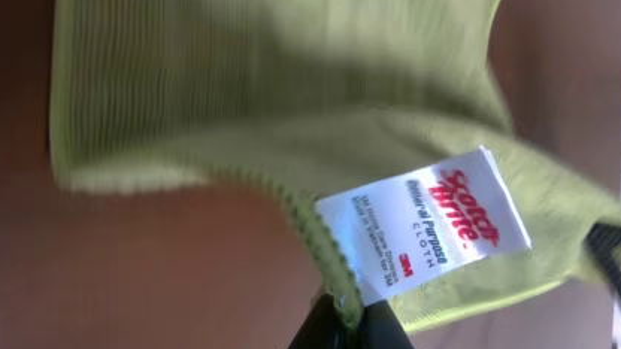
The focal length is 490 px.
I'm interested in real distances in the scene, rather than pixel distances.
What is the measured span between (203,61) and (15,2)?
0.201ft

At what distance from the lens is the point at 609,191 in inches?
29.33

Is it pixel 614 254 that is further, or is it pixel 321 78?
pixel 614 254

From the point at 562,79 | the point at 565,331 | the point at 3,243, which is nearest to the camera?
the point at 3,243

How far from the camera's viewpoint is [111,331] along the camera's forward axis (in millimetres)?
165

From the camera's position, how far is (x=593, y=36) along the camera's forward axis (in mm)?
604

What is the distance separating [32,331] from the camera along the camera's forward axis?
0.148m

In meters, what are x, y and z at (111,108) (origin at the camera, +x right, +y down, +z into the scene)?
(-0.063, -0.021, 0.158)

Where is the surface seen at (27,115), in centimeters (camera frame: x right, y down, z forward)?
(-7.9, -1.7, 14.0)

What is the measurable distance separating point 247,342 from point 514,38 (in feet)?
1.107

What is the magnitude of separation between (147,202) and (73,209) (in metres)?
0.024

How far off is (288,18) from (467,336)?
29.1 cm

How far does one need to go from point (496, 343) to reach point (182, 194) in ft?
1.159

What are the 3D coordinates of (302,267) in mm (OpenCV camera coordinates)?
(-3, 43, 230)

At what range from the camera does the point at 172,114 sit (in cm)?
17.4

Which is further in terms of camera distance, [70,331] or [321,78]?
[321,78]

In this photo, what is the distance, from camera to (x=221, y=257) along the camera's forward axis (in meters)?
0.195

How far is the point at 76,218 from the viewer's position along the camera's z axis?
154mm

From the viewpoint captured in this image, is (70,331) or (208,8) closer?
(70,331)

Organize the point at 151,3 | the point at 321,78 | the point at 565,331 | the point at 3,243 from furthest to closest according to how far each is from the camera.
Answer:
the point at 565,331
the point at 321,78
the point at 151,3
the point at 3,243

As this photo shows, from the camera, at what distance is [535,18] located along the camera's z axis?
0.436 metres

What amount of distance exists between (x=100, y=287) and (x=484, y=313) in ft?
1.079

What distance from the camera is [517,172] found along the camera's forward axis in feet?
0.726
